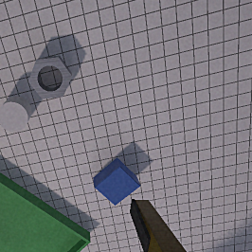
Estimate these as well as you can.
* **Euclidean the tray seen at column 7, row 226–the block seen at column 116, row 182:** 13.8 centimetres
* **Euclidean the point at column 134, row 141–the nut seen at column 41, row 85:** 10.5 centimetres
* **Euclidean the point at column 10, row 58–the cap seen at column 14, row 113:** 4.9 centimetres
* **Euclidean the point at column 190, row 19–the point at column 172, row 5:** 2.0 centimetres
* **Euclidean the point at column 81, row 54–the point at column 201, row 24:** 10.0 centimetres
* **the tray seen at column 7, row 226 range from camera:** 27.5 centimetres
